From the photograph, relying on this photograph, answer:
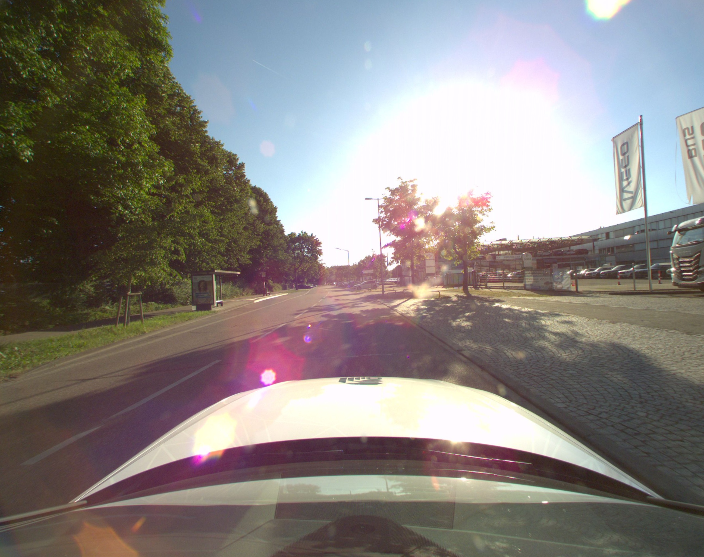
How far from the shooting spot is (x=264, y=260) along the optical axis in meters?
36.4

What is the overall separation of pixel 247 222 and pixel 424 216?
20316 mm

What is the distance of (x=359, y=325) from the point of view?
8.91 meters

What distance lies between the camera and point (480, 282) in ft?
92.6

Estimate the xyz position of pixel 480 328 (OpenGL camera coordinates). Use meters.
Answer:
(3.42, -1.40, -7.27)

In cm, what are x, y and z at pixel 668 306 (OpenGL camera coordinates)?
(1008, -95, -852)

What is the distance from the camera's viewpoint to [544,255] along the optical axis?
195 ft

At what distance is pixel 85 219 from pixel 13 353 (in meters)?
10.7

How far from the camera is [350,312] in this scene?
12.9m

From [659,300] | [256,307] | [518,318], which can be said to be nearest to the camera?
[518,318]

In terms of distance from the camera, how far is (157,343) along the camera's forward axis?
7.86 m

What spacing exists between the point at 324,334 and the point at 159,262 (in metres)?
6.59

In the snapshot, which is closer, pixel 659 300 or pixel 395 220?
pixel 659 300

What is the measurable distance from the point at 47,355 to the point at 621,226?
87.4m

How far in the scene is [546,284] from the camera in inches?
717

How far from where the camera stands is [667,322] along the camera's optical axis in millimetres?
6245

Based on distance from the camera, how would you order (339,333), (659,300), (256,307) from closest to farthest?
(339,333) → (659,300) → (256,307)

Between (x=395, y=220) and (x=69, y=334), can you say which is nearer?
(x=69, y=334)

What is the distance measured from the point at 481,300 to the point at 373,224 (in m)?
9.94

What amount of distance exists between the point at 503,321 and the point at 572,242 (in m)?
71.2

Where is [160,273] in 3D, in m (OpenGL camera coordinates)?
(-8.03, 0.13, -10.76)

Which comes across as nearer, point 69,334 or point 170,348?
point 170,348

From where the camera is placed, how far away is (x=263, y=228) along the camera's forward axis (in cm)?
3985
